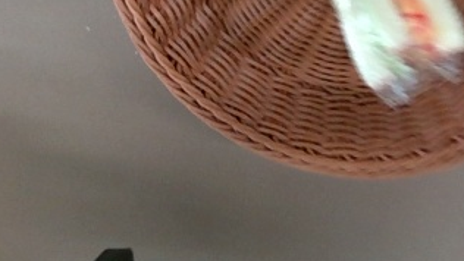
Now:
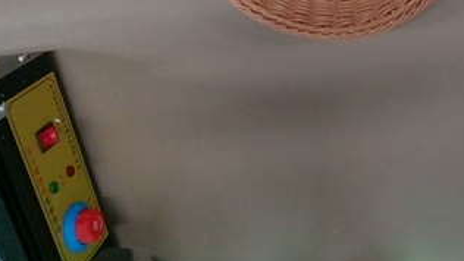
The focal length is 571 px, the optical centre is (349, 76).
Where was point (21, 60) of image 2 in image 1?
out of view
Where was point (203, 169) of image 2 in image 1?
out of view
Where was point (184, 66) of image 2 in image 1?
[76, 140]
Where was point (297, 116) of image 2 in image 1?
[235, 242]
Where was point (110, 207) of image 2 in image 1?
out of view
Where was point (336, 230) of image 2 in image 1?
out of view
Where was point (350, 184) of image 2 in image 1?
out of view
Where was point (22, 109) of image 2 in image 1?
out of view
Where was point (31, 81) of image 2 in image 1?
out of view
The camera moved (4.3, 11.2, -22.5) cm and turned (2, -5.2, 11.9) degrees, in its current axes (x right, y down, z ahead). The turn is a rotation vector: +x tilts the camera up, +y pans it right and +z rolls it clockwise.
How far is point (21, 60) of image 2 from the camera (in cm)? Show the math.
Same point in image 1: out of view, so can't triangulate
Estimated depth ≈ 63.4 cm
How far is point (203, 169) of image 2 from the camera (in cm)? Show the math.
Same point in image 1: out of view, so can't triangulate
Estimated depth ≈ 71.2 cm
